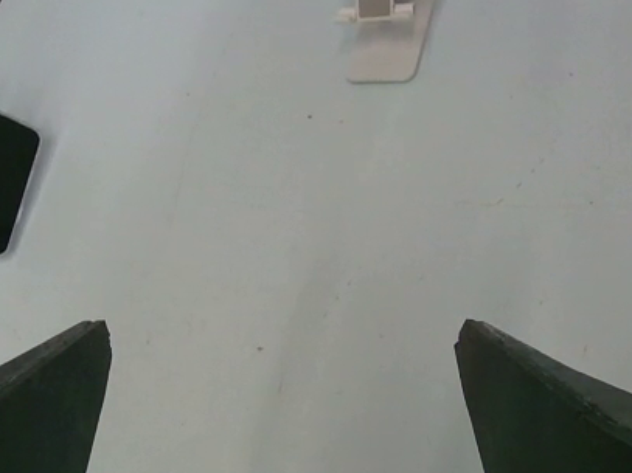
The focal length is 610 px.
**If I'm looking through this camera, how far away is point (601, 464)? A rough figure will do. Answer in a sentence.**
Looking through the camera, point (601, 464) is about 8 centimeters away.

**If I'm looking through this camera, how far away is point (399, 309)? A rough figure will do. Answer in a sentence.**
Looking through the camera, point (399, 309) is about 45 centimeters away.

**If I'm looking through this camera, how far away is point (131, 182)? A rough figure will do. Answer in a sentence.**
Looking through the camera, point (131, 182) is about 60 centimeters away.

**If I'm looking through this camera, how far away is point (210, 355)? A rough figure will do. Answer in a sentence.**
Looking through the camera, point (210, 355) is about 48 centimeters away.

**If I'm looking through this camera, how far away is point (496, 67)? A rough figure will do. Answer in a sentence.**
Looking through the camera, point (496, 67) is about 52 centimeters away.

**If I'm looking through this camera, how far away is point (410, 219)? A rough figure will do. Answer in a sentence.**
Looking through the camera, point (410, 219) is about 48 centimeters away.

